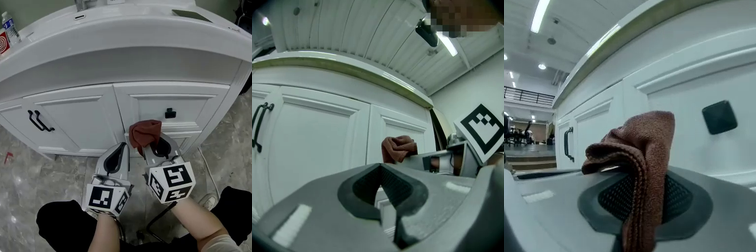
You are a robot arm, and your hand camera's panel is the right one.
<question>Can you measure point 610,95 to the brown cloth @ 639,143 (metres)? Just the number.</question>
<answer>0.161</answer>
<question>Not the pixel distance, the real one: how far is point 628,96 from point 704,46 (metres)? Just the number.</question>
<answer>0.145</answer>
<question>Estimate the camera's range to the brown cloth @ 639,143. Use metres. Just the number.</question>
<answer>0.090</answer>
